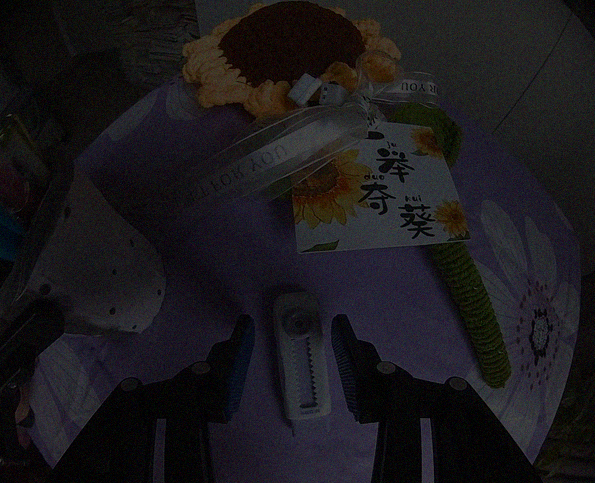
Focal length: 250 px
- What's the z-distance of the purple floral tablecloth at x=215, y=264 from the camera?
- The purple floral tablecloth at x=215, y=264 has a depth from the camera of 14.3 cm.
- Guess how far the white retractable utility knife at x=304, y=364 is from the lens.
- Measured from the camera, the white retractable utility knife at x=304, y=364 is 11.4 cm away.
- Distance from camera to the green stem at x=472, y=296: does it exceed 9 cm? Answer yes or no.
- Yes
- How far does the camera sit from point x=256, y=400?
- Point x=256, y=400 is at a depth of 11.5 cm.
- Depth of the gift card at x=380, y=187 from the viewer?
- Measured from the camera, the gift card at x=380, y=187 is 13.7 cm away.
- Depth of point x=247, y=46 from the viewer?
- The z-distance from the camera to point x=247, y=46 is 15.2 cm.
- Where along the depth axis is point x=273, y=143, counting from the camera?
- The camera sees point x=273, y=143 at a depth of 11.6 cm.
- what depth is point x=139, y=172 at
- Looking through the camera, point x=139, y=172 is about 16.7 cm away.
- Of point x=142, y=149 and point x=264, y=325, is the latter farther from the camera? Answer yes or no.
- No
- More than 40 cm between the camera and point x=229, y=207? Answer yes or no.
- No
